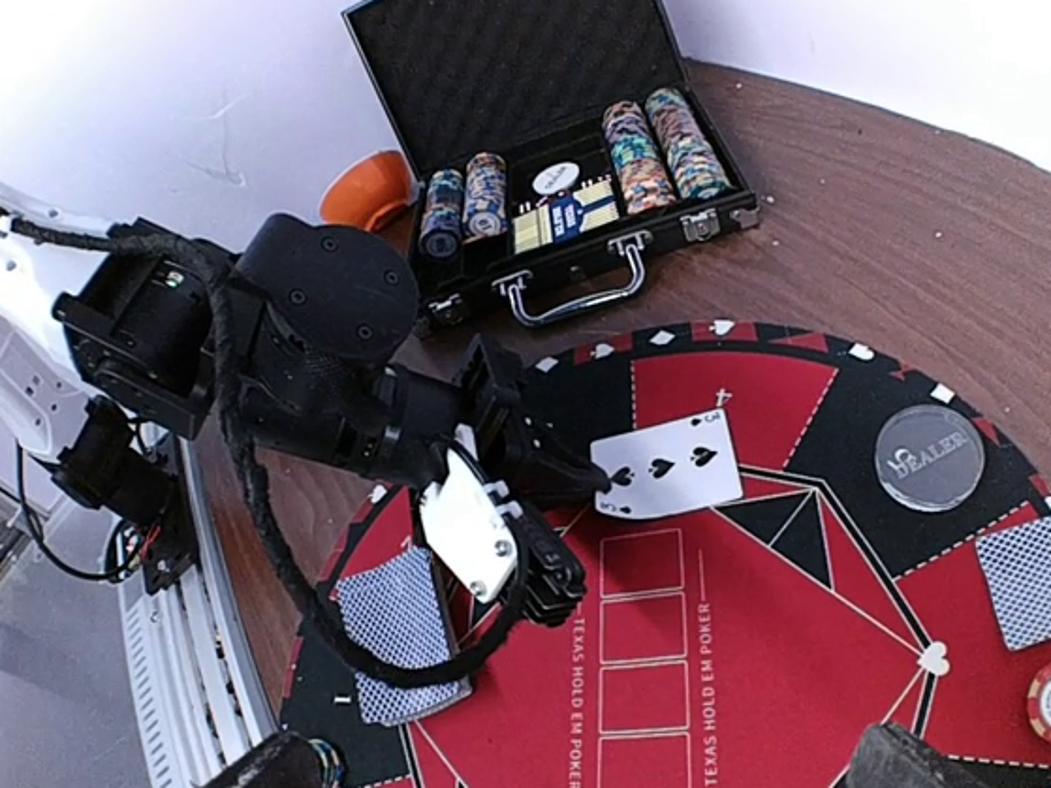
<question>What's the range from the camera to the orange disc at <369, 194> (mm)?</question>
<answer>The depth is 625mm.</answer>
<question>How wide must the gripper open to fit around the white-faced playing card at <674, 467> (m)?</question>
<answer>Something like 0.072m.</answer>
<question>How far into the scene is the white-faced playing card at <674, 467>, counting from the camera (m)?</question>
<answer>It's 0.364m away.</answer>
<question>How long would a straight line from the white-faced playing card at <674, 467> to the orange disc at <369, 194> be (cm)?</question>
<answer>About 46.8cm.</answer>
